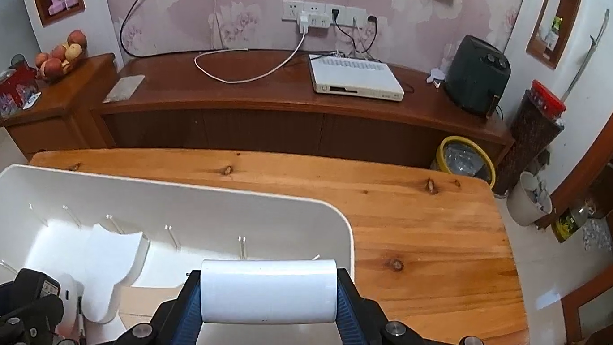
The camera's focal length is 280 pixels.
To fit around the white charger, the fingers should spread 24 mm.
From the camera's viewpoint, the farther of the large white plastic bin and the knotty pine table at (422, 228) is the knotty pine table.
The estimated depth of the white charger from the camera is 97 mm.
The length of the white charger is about 50 mm.
